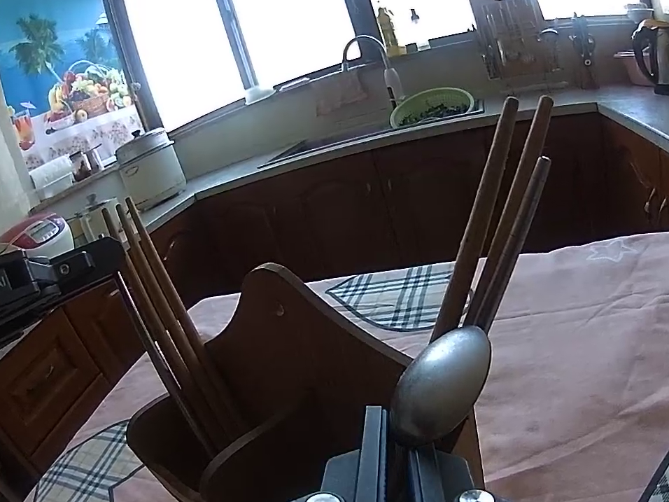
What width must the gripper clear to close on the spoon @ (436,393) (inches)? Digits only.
0.8

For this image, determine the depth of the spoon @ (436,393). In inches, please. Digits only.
4.0

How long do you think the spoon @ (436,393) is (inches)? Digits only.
1.4

